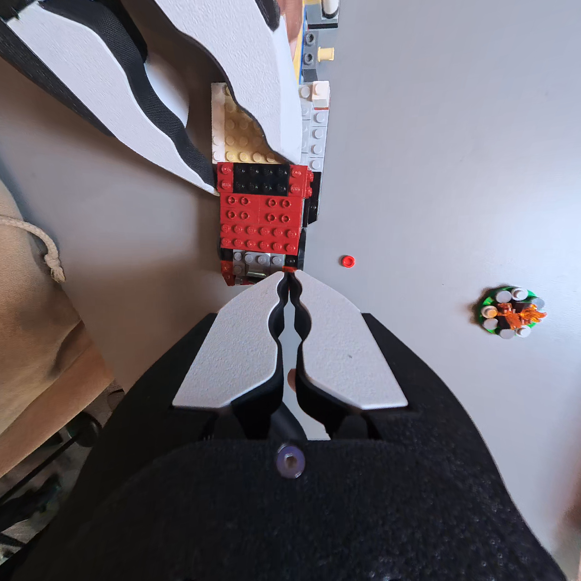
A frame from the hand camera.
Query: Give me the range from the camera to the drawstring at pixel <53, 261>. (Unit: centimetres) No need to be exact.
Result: Around 20 cm.
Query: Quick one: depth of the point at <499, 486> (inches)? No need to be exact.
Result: Around 2 in.
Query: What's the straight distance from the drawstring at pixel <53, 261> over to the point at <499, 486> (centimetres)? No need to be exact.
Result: Around 29 cm.
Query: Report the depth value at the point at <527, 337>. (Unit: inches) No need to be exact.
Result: Around 6 in.
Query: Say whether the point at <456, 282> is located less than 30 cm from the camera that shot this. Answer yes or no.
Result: Yes.
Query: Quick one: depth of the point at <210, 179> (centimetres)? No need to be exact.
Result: Around 14 cm.
